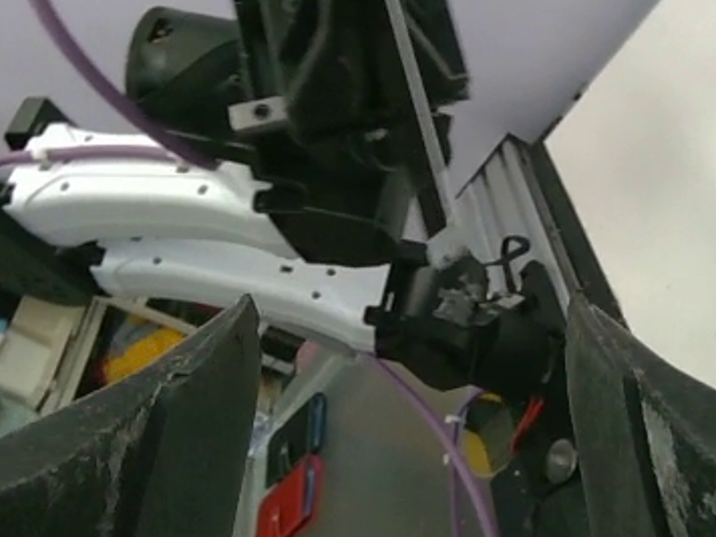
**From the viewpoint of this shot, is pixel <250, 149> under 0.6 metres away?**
yes

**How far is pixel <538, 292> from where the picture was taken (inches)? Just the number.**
24.6

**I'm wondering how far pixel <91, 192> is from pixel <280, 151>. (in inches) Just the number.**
5.5

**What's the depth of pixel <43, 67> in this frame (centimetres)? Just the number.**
73.0

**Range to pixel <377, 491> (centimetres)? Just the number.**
74.7

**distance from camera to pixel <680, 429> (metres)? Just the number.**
0.084

